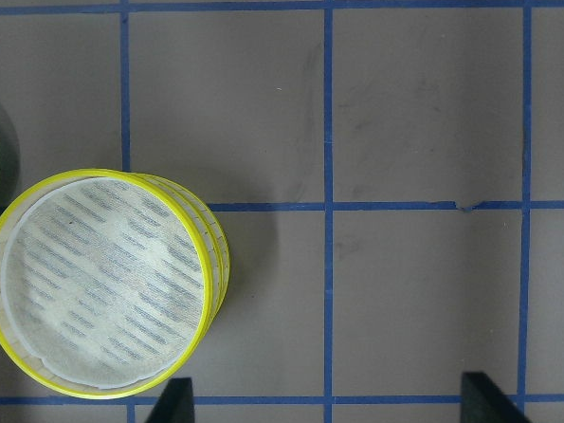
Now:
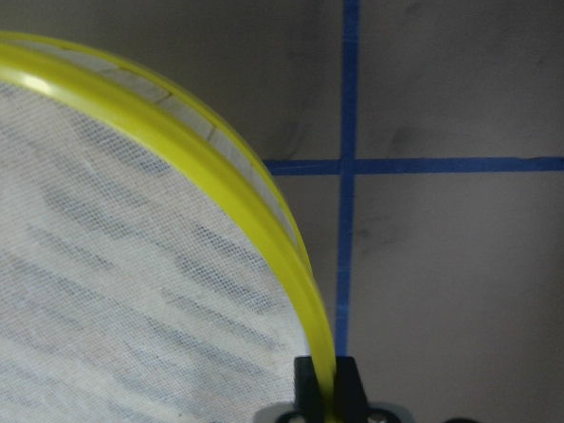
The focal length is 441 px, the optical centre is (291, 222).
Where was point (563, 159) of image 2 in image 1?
[454, 202]
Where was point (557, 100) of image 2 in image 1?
[444, 170]
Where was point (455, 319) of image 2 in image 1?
[401, 302]
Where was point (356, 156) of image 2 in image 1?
[333, 200]
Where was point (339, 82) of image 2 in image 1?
[322, 162]
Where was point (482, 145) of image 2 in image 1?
[404, 195]
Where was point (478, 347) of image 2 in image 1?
[419, 324]
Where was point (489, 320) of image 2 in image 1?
[424, 304]
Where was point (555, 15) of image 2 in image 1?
[436, 127]
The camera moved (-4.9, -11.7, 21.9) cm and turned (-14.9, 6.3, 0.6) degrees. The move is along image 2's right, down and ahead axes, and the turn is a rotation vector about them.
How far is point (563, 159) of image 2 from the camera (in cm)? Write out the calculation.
Match in image 1: (454, 202)
Lens distortion: small
Without the rotation = (454, 202) rotated by (14.9, -6.3, -0.6) degrees = (406, 84)
Disparity in x = 406 - 563 = -157 px
Pixels from centre = 406 - 291 = 115 px
Depth = (focal length · move right - pixels from centre · move ahead) / disparity = (441 · (-4.9) - 115 · 21.9) / (-157) = (-2160.9 - 2518.5) / (-157) = -4679.4 / (-157) = 29.8 cm
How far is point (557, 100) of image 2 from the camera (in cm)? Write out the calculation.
Match in image 1: (444, 170)
Lens distortion: small
Without the rotation = (444, 170) rotated by (14.9, -6.3, -0.6) degrees = (398, 49)
Disparity in x = 398 - 557 = -159 px
Pixels from centre = 398 - 291 = 107 px
Depth = (focal length · move right - pixels from centre · move ahead) / disparity = (441 · (-4.9) - 107 · 21.9) / (-159) = (-2160.9 - 2343.3) / (-159) = -4504.2 / (-159) = 28.3 cm
